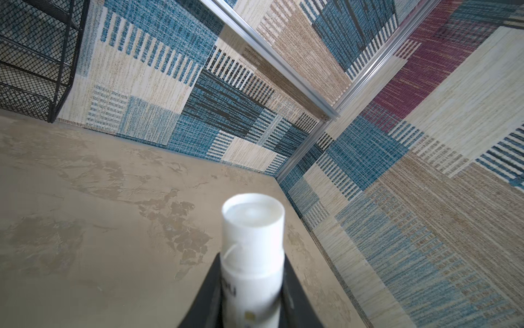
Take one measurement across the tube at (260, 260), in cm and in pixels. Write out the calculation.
Actual span ≈ 2.4 cm
Edges: (220, 260), (284, 261)
Span in pixels = √((284 − 220)² + (261 − 260)²) = 64 px
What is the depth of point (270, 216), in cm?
6.5
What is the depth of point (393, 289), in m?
0.56
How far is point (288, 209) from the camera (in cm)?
75.2
